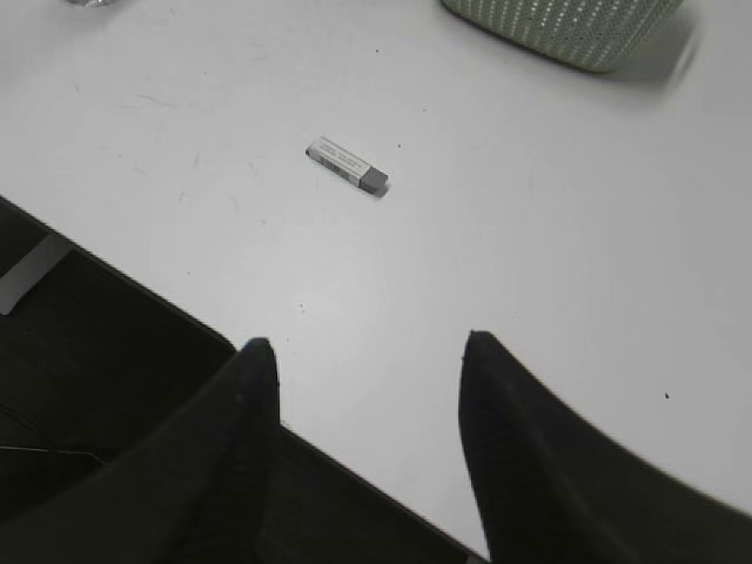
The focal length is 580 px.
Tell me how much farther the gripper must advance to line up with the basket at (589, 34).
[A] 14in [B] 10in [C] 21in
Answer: A
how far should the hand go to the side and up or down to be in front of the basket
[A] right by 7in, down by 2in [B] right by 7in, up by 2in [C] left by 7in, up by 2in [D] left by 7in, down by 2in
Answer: B
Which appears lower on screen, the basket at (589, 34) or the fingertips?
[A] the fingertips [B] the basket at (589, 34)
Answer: A
